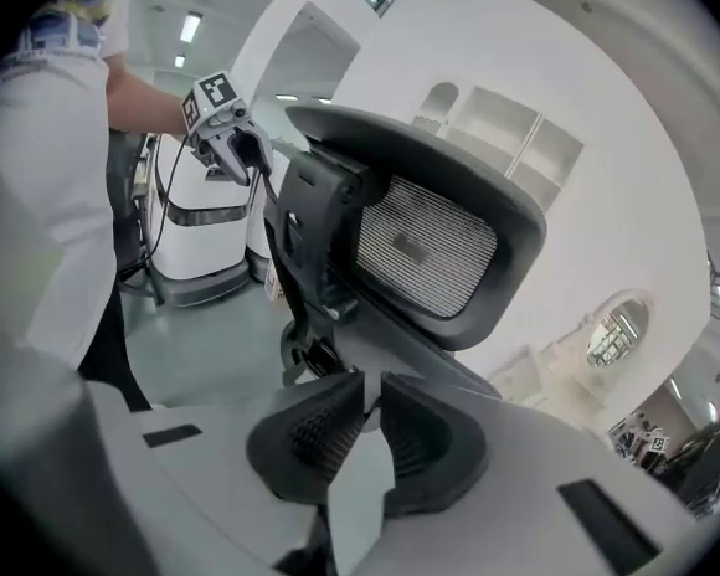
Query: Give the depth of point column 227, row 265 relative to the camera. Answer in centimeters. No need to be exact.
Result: Its depth is about 110 cm.
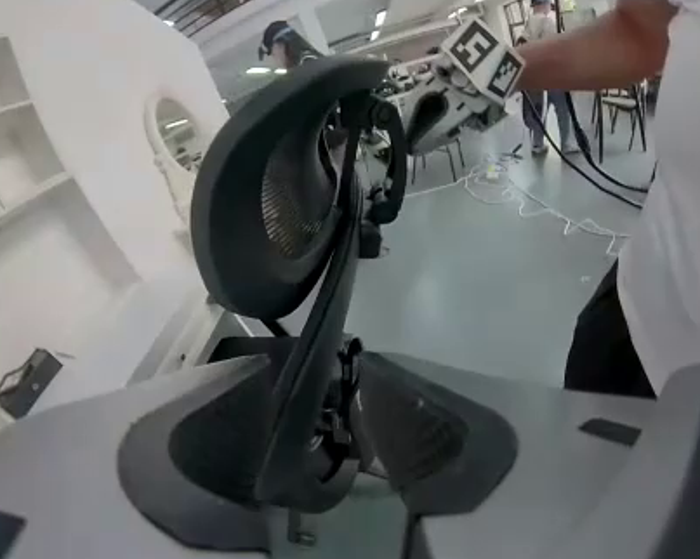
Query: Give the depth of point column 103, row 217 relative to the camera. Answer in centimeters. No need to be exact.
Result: Its depth is about 73 cm.
